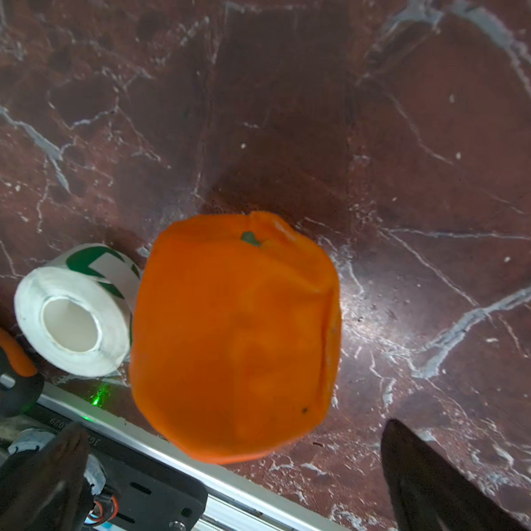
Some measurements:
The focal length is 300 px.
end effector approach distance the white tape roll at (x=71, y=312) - 2 in.
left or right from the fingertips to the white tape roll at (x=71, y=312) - Left.
